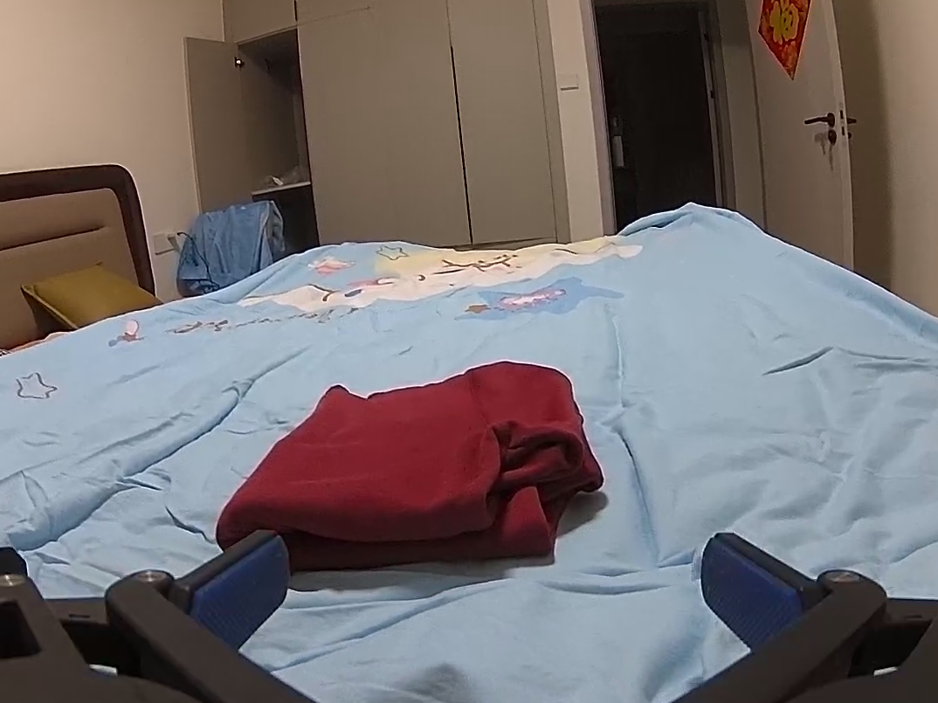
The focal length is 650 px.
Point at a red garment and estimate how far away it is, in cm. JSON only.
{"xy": [466, 468], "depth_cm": 39.5}
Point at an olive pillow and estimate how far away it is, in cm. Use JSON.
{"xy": [87, 294], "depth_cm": 181.5}
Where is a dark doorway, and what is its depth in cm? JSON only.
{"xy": [655, 50], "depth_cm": 415.5}
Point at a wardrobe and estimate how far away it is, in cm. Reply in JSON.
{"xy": [383, 58], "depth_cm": 299.1}
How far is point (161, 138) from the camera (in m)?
2.68
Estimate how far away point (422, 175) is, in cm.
313.9
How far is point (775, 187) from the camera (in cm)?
280.4
